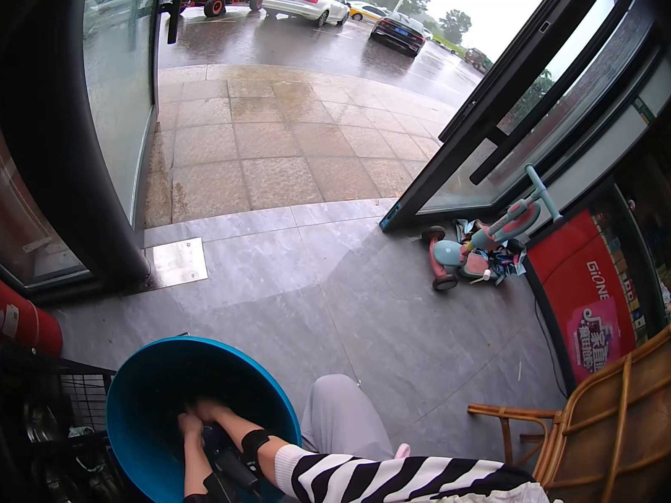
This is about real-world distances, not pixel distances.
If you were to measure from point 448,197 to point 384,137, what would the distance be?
58.9cm

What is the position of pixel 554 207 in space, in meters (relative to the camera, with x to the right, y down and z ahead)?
(0.713, -0.149, 0.605)

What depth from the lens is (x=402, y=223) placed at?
103.5cm

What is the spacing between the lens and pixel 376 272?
37.33 inches

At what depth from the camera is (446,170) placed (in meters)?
0.773

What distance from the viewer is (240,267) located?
77.0 centimetres

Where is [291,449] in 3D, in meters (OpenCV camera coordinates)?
(-0.053, 0.232, 0.233)

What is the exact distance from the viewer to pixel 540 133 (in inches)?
53.02

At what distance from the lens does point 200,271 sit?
2.340ft

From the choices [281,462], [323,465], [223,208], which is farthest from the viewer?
[223,208]

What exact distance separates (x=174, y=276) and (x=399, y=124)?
1768 mm

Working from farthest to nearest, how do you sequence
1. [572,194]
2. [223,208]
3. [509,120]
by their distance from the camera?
[572,194], [223,208], [509,120]

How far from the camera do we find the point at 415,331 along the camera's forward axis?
867 millimetres

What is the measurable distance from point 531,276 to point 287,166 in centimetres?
155.4

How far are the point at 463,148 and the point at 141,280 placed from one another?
1066 mm

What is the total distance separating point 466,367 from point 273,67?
2346 millimetres

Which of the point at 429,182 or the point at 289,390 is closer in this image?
the point at 289,390

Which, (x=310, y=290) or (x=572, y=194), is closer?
(x=310, y=290)

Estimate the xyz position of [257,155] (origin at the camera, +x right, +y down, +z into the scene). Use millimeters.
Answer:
(-350, -432, 1060)

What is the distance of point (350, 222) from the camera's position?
102.2 cm

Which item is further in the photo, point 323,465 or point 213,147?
point 213,147

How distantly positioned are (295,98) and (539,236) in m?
1.948

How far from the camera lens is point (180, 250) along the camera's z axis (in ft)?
2.361
